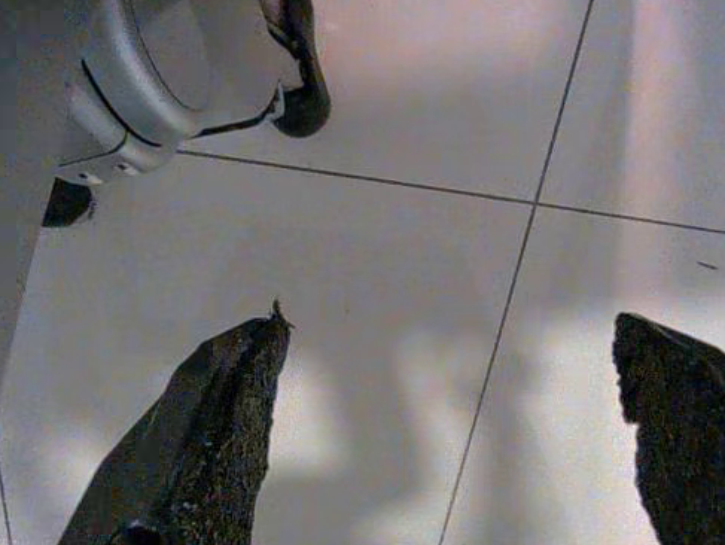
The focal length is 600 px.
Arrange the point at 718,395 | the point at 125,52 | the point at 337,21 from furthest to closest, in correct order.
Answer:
the point at 337,21
the point at 125,52
the point at 718,395

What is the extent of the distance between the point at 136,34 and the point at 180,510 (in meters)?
0.16

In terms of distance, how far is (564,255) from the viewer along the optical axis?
652mm

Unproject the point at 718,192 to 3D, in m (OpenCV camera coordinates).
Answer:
(0.382, -0.086, 0.623)

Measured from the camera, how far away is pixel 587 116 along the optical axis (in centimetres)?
59.2

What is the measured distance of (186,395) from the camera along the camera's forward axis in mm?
84

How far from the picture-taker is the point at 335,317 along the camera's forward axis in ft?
2.24

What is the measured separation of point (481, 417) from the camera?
2.445 ft

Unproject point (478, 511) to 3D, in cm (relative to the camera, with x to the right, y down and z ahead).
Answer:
(15.9, 32.5, 81.6)

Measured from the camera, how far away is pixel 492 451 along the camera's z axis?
2.524 ft

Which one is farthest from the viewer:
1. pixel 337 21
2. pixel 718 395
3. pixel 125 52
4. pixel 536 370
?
pixel 536 370

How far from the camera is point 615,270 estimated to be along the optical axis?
660 mm

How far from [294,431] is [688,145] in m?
0.56

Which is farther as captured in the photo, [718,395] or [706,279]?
[706,279]

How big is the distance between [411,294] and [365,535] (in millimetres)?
380

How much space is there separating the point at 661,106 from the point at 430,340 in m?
0.35

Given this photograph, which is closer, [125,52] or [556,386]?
[125,52]

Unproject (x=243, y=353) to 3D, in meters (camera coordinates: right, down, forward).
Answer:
(-0.018, 0.012, 0.091)

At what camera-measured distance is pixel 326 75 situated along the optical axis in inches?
22.59

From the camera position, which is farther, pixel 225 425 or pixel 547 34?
pixel 547 34

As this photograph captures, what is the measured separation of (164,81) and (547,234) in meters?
0.52

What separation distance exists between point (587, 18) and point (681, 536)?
569mm

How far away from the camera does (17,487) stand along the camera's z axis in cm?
76.9
